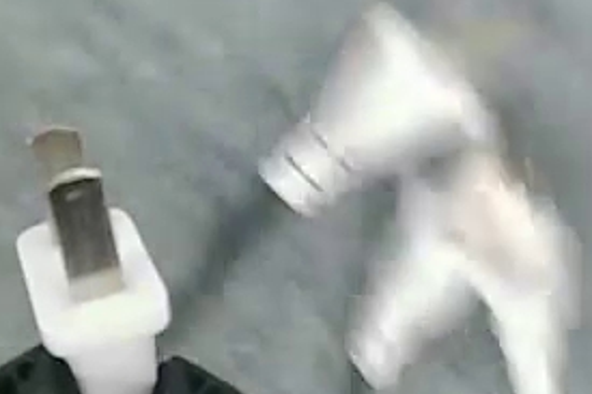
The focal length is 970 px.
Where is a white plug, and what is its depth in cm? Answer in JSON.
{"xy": [397, 102], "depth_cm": 16.7}
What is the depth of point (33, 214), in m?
0.20
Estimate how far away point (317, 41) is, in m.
0.18
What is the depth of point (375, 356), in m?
0.21
